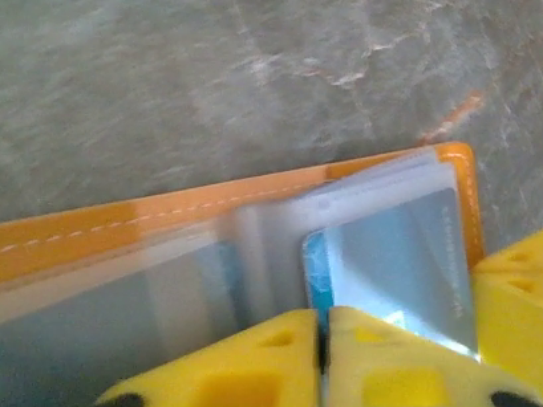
**Compared with the jaws, is the blue VIP card at column 389, row 269 on the left or the right?**
right

**Forward distance along the gripper's axis, fingertips to the blue VIP card at column 389, row 269 (centimeters)? A rough figure will do. Number only.**
2

